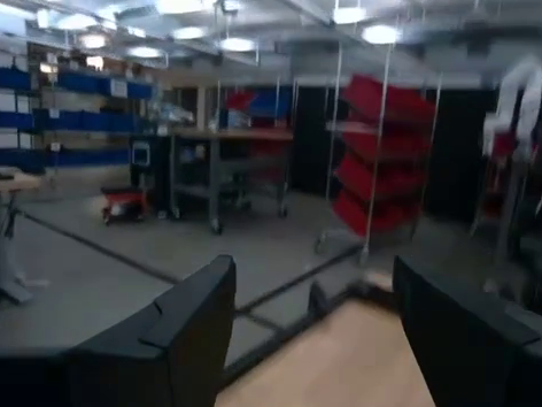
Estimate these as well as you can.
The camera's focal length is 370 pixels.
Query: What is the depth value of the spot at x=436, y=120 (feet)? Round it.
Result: 12ft
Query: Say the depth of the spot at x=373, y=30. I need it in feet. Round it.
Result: 14ft
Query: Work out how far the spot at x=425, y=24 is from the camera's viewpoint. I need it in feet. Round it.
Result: 14ft
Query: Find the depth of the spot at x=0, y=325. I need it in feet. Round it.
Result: 6ft
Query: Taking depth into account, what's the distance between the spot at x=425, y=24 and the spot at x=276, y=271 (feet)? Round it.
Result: 11ft
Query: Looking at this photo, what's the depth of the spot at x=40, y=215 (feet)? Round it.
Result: 12ft
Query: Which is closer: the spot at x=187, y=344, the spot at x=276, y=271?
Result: The spot at x=187, y=344
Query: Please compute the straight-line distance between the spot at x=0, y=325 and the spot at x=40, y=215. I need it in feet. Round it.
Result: 7ft
